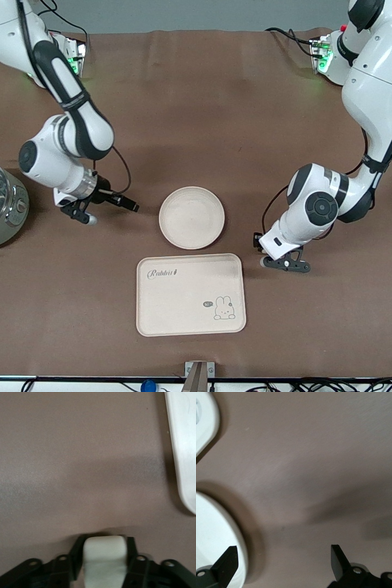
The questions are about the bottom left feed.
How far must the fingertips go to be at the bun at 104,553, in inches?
1.7 in

